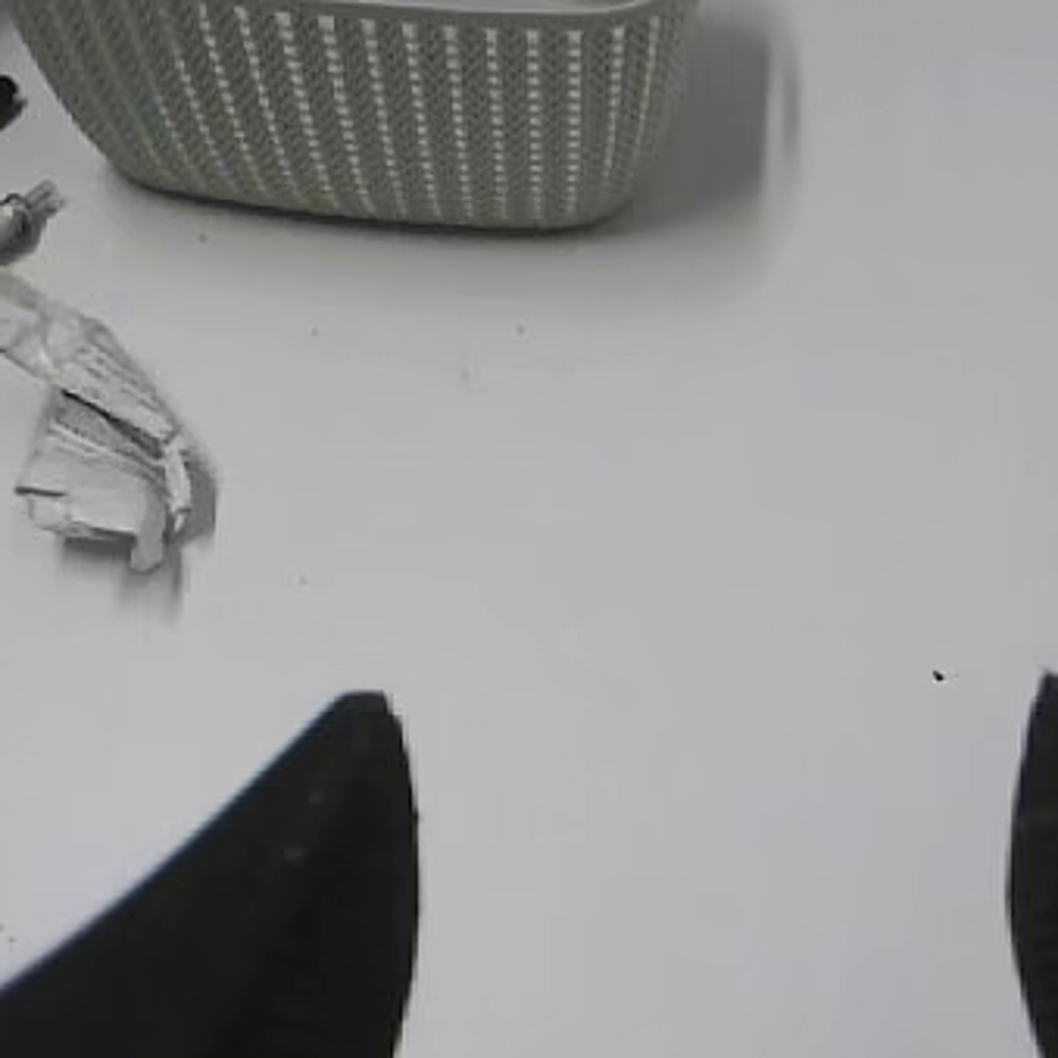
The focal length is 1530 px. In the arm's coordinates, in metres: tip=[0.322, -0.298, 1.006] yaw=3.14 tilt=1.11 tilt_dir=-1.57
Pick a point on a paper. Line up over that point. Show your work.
Paper: at (88, 419)
Spot straight below the gripper: below the picture
Error right in the picture: about -0.165 m
Error up in the picture: about 0.222 m
Picture right, in the arm's axes = (cos(yaw), sin(yaw)) = (cos(3.14), sin(3.14)) = (-1.000, 0.002)
Picture up, in the arm's axes = (-sin(yaw), cos(yaw)) = (-0.002, -1.000)
Move = error right * picture right + error up * picture up = -0.165 * (-1.000, 0.002) + 0.222 * (-0.002, -1.000) = (0.165, -0.222) m
New position = tip + move = (0.322, -0.298) + (0.165, -0.222) = (0.487, -0.520) m
Distance to move = sqrt(0.165^2 + (-0.222)^2) = 0.277 m
Already lined up (within 0.02 m)? 0.277 >= 0.02, so no
